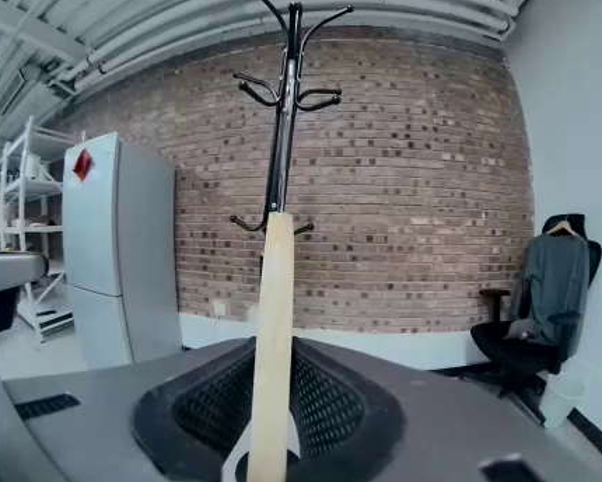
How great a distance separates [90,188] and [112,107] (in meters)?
1.350

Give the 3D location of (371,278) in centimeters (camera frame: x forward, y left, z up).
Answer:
(129.8, -44.1, -23.2)

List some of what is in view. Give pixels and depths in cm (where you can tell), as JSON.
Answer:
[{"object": "hanger", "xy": [563, 227]}, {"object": "coat rack", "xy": [287, 105], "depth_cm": 46.6}]

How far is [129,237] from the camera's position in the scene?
0.913m

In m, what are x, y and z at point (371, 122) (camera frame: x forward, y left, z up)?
(1.205, -0.464, 0.739)

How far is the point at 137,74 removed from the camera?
1.266 m

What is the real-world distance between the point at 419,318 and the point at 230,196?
4.875 ft

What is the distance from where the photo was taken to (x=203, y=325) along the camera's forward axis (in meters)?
1.425

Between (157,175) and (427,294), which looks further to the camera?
(427,294)

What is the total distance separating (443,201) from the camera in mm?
1219

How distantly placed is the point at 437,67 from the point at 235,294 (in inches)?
85.65

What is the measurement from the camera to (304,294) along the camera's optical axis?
1346 millimetres

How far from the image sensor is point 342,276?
131.2cm

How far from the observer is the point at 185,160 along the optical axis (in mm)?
1310

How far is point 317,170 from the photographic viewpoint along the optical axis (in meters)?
1.257

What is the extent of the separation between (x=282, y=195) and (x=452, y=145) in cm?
135.0

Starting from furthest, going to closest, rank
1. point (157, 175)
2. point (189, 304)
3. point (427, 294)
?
point (189, 304), point (427, 294), point (157, 175)

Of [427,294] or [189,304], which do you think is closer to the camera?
[427,294]
